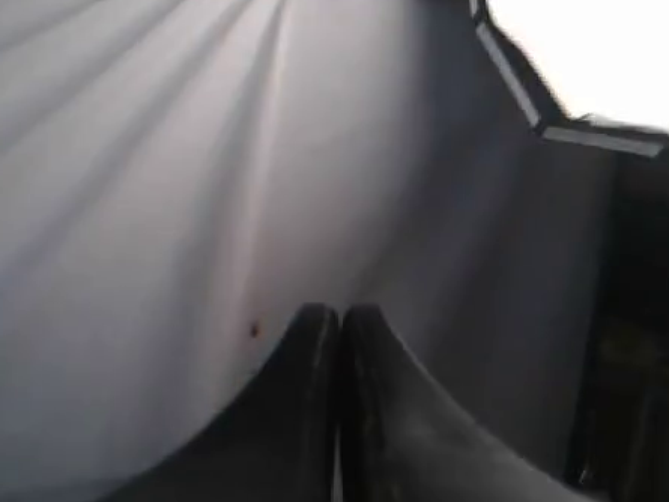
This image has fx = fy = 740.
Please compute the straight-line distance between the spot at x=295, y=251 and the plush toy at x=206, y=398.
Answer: No plush toy in view, so I can't say.
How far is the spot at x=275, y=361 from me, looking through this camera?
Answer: about 9.7 cm
